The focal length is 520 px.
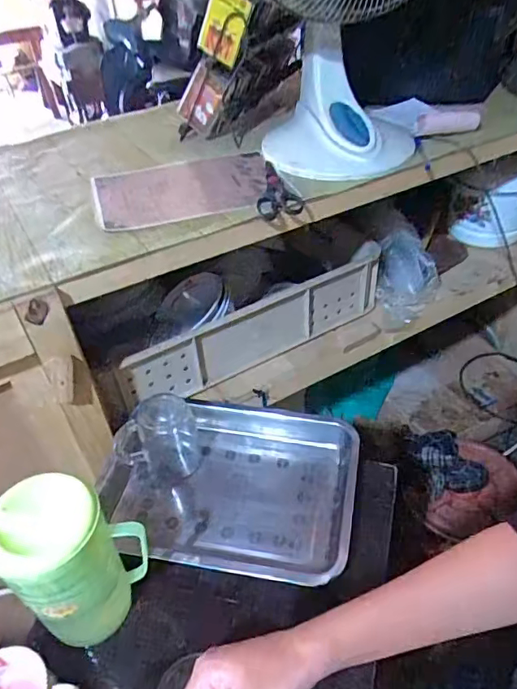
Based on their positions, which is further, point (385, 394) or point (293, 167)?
point (385, 394)

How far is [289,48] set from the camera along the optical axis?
134.6 cm

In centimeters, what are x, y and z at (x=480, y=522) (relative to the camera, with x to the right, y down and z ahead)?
(50.6, 40.4, 119.4)

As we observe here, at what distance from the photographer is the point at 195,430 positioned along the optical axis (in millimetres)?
811

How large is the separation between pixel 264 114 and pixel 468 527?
3.413 feet

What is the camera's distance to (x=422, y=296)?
112.4 centimetres

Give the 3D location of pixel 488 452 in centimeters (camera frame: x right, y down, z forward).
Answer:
(58.1, 27.3, 132.8)

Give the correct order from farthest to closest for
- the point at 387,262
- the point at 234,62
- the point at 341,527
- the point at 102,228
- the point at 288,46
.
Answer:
the point at 288,46, the point at 387,262, the point at 234,62, the point at 102,228, the point at 341,527

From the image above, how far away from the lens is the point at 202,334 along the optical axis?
871mm

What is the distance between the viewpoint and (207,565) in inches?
24.84

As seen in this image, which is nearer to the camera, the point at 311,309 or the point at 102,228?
the point at 102,228

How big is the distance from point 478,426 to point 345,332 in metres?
0.693

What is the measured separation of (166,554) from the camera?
636mm

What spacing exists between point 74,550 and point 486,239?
1188 millimetres

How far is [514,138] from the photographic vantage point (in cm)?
102.0

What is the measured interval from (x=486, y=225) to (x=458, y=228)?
0.208 ft

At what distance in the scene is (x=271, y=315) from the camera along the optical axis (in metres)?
0.960

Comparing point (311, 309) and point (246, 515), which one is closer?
point (246, 515)

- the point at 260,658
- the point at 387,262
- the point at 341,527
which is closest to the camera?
the point at 260,658

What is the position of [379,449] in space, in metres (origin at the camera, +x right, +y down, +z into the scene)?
(0.302, 0.264, 1.315)

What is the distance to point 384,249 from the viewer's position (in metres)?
1.085

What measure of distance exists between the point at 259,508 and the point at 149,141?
0.776 m

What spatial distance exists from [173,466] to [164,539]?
11.8 centimetres
